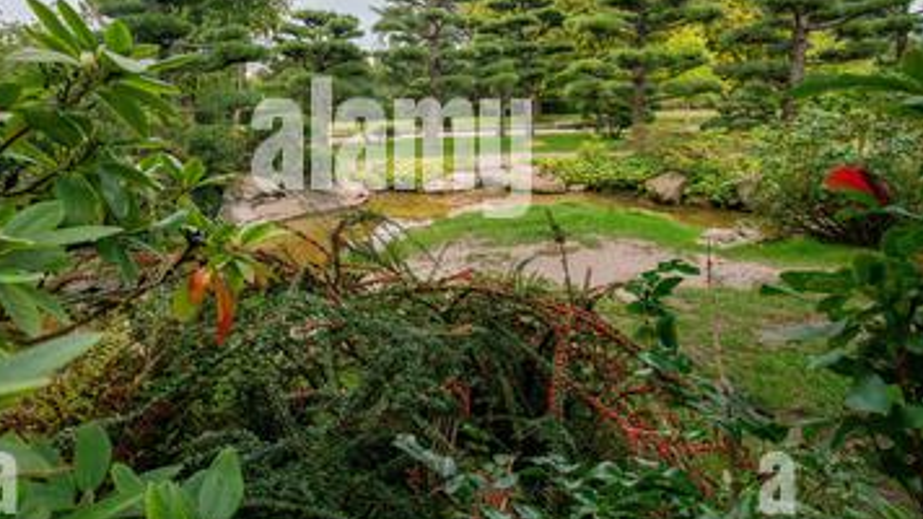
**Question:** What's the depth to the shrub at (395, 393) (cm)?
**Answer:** 237

